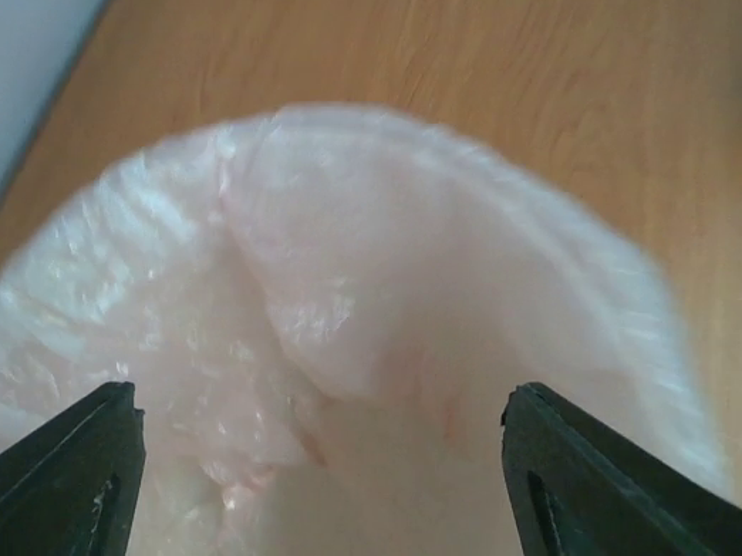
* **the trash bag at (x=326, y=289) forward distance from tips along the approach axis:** 14 cm
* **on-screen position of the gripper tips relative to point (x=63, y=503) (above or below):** above
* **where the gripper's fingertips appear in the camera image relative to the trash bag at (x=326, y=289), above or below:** below
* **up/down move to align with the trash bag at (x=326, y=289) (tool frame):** down: 6 cm
